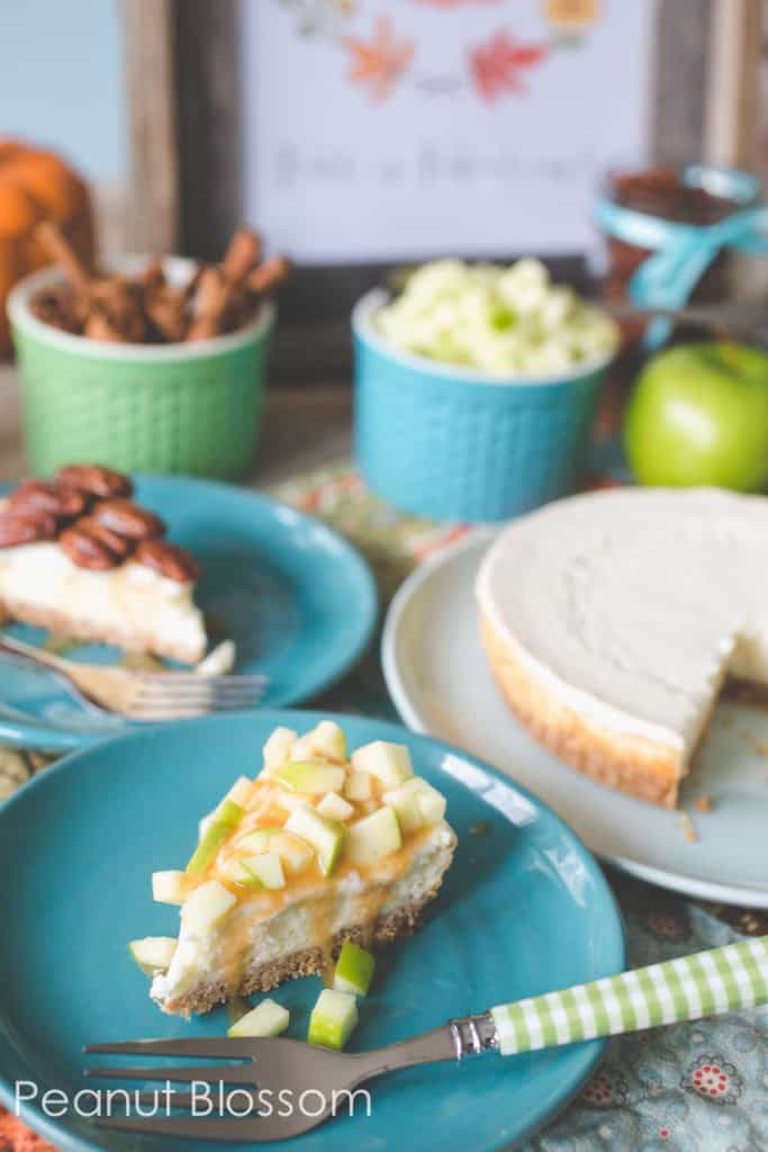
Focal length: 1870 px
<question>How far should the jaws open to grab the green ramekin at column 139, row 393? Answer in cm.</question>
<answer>9 centimeters.</answer>
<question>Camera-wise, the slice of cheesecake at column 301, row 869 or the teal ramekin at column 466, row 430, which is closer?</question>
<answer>The slice of cheesecake.</answer>
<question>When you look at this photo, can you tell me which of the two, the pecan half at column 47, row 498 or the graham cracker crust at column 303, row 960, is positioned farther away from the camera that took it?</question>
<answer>The pecan half.</answer>
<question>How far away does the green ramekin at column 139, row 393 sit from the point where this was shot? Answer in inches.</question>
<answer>28 inches.</answer>
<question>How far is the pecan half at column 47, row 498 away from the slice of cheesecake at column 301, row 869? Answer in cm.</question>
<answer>19 centimeters.</answer>
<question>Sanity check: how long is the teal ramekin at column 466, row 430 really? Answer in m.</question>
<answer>0.09 meters.</answer>
